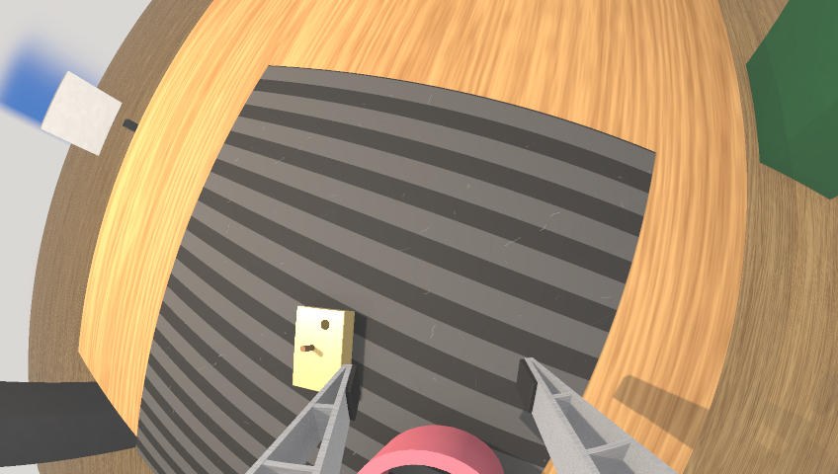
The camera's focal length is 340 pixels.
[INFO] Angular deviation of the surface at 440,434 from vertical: 0°
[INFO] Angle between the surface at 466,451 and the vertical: 0°
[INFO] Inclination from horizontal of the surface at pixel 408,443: 90°
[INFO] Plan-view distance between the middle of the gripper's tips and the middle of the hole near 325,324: 9.9 centimeters
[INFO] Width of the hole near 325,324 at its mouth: 0.8 centimeters
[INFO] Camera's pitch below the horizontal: 71°
